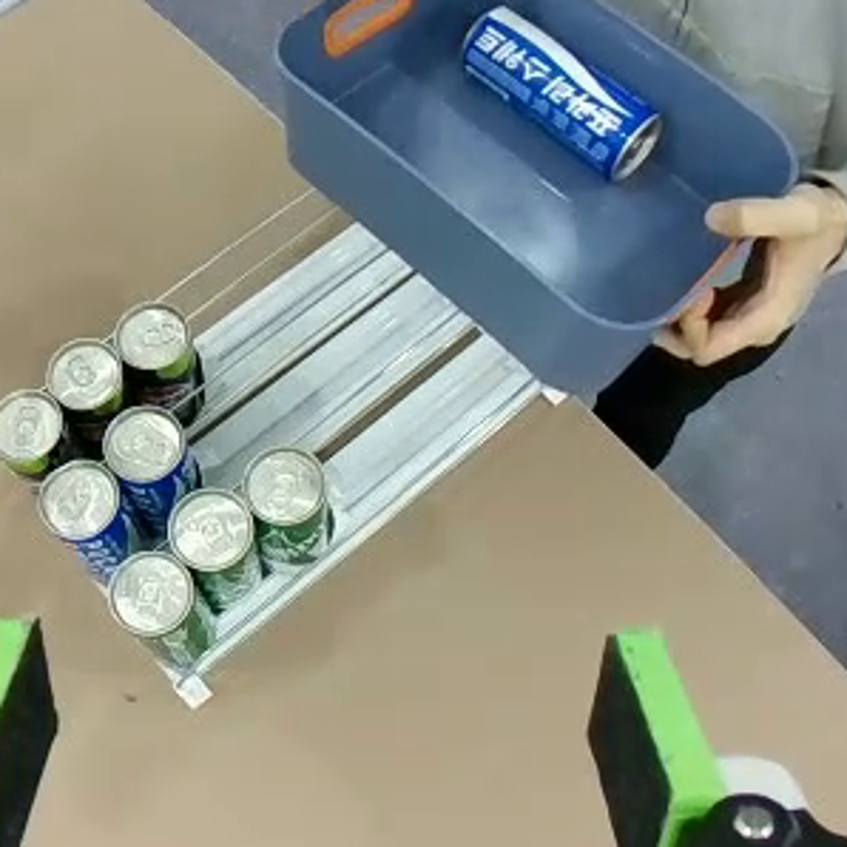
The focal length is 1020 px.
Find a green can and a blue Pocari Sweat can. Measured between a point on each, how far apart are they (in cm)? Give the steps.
Green can: pixel (154, 601), depth ~ 59.3 cm
Blue Pocari Sweat can: pixel (603, 123), depth ~ 61.5 cm
Offset in the image plane ~ 40.3 cm
Depth offset = 61.5 - 59.3 = 2.2 cm
Distance = sqrt(offset in the image plane**2 + depth offset**2) = sqrt(40.3**2 + 2.2**2) = 40.4 cm
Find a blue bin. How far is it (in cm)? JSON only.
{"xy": [464, 166], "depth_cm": 66.5}
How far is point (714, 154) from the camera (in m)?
0.61
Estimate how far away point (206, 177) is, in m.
0.89
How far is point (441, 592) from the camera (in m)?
0.73
